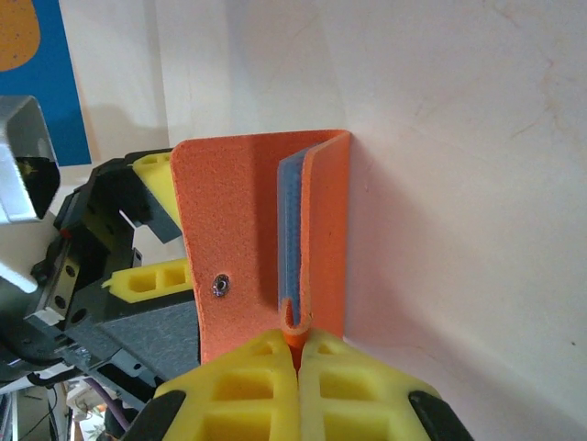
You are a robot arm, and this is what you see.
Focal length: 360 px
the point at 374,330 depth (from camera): 15.7 centimeters
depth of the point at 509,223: 9.4 centimeters
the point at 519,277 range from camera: 9.4 centimeters
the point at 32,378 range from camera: 18.7 centimeters
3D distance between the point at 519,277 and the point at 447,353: 4.1 centimeters
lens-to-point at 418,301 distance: 13.0 centimeters
